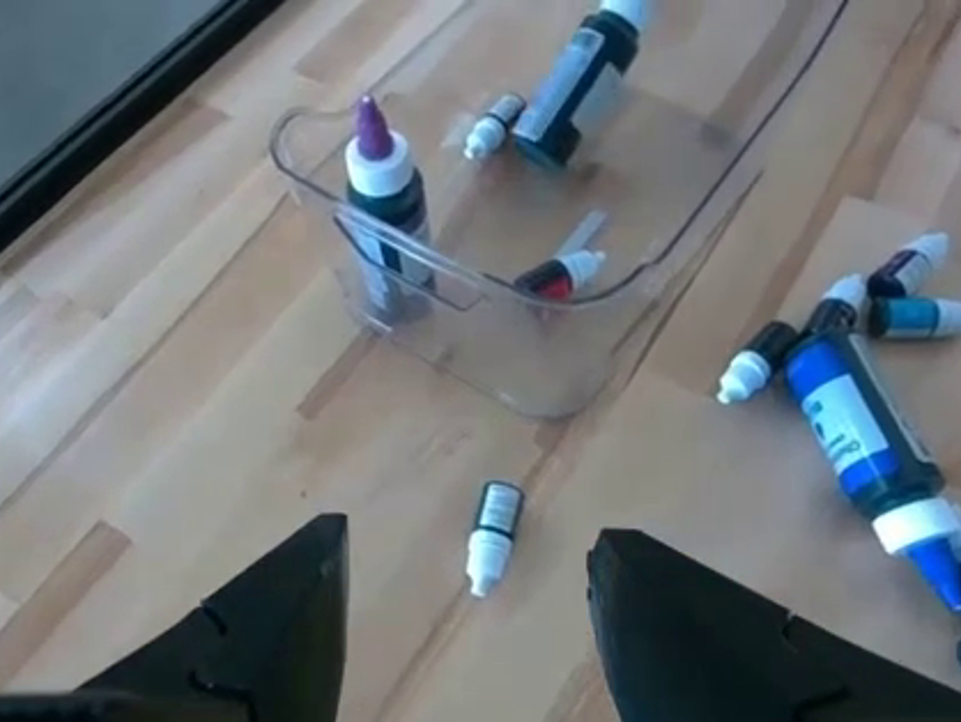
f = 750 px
how far in front of the tool tip is the purple-capped bottle at (x=385, y=194), along the approach
Roughly is fine. 214 millimetres
how far in front of the tool tip is the large blue-labelled bottle at (x=851, y=415), along the approach
Roughly is fine. 194 millimetres
Horizontally speaking, is the purple-capped bottle at (x=385, y=194) right of the tool tip? (Y/N) N
Relative to the hand, does the large blue-labelled bottle at (x=851, y=415) fall on the left or right? right
How far is the purple-capped bottle at (x=385, y=194) displaced vertically from the end effector's aim, in the end effector frame? Roughly is fine. 39 millimetres up
